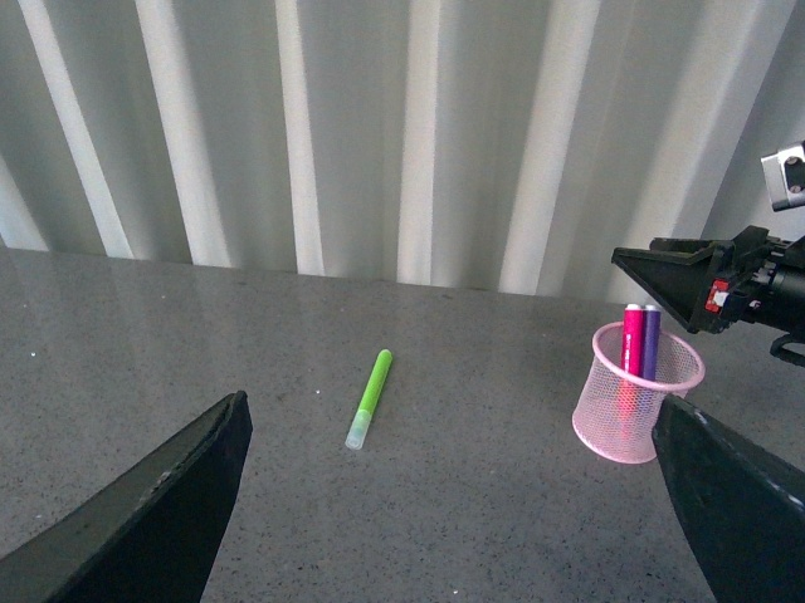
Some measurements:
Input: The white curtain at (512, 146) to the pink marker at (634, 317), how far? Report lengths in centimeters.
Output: 28.1 centimetres
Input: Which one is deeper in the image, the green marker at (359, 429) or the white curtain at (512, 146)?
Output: The white curtain
